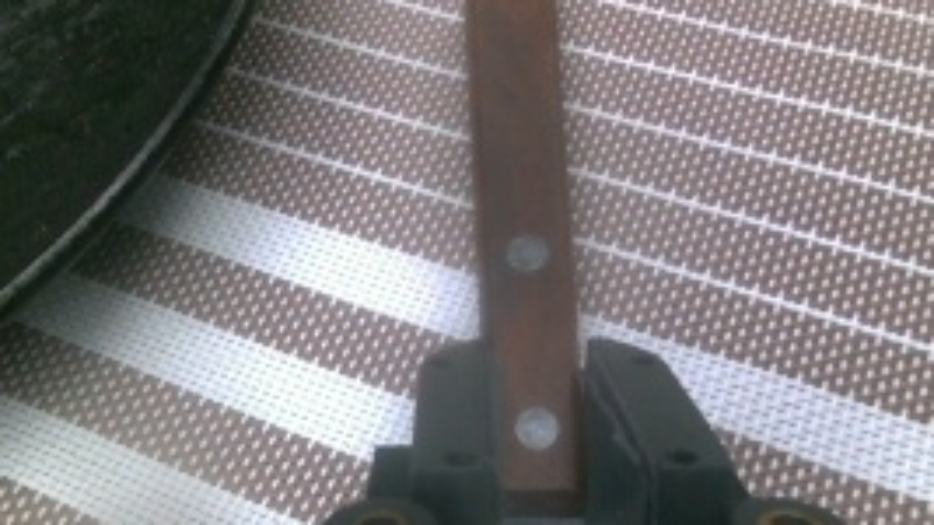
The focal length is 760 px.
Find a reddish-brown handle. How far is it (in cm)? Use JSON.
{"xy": [526, 295], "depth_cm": 9.8}
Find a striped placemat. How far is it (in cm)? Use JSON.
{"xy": [96, 488], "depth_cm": 11.1}
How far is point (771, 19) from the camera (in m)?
0.137
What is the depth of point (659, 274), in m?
0.119
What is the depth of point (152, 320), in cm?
12.2
